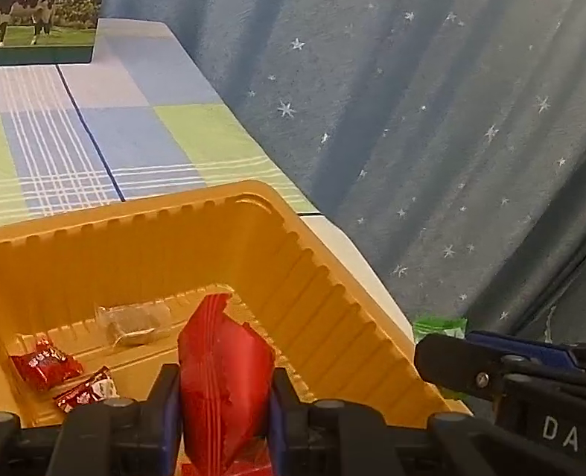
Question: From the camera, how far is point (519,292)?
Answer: about 129.9 cm

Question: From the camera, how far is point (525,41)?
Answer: about 89.7 cm

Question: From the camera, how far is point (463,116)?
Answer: about 101.5 cm

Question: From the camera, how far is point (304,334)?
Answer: about 34.3 cm

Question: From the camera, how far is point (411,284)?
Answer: about 123.5 cm

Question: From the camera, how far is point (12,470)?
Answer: about 8.1 cm

